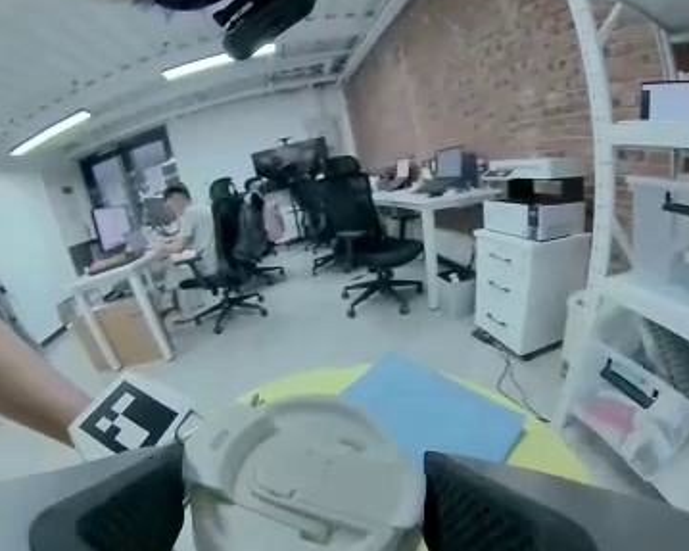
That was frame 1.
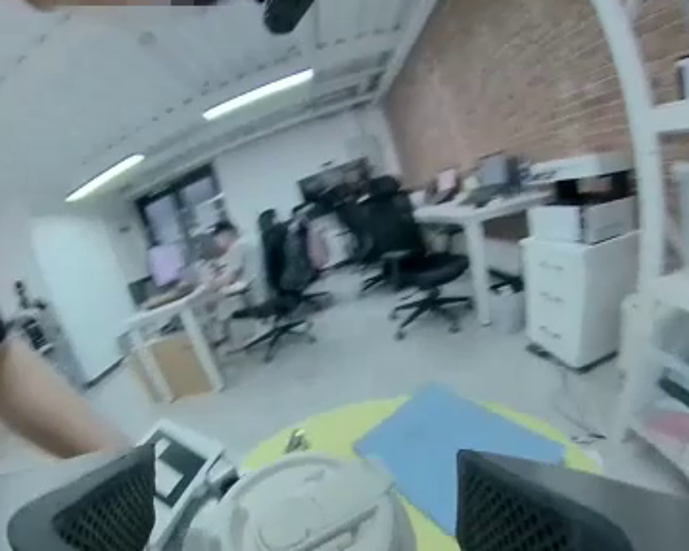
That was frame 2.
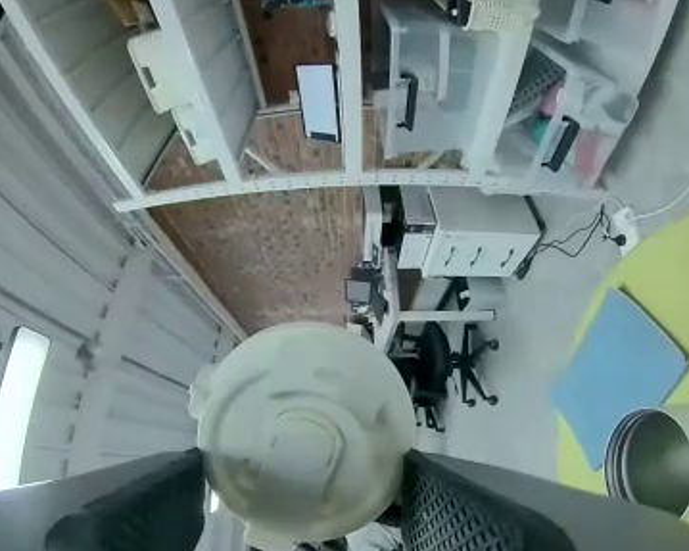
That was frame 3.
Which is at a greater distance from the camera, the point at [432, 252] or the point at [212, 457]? The point at [432, 252].
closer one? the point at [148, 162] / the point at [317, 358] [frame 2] The point at [317, 358].
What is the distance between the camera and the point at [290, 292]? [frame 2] Approx. 2.31 metres.
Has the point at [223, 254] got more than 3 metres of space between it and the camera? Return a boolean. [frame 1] False
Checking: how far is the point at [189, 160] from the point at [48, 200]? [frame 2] Approx. 2.21 metres.
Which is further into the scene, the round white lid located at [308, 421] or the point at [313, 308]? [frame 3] The point at [313, 308].
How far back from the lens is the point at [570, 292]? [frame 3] Approx. 1.24 metres.
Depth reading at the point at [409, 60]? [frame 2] Approx. 2.99 metres.
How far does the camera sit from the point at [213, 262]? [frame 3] Approx. 2.53 metres.
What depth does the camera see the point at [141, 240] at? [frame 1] Approx. 2.32 metres.
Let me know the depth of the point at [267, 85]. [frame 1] Approx. 4.14 metres.
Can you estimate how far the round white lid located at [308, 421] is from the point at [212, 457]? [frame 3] Approx. 0.03 metres.
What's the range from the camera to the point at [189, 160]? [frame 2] Approx. 4.10 metres.
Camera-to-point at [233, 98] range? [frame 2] Approx. 3.10 metres.
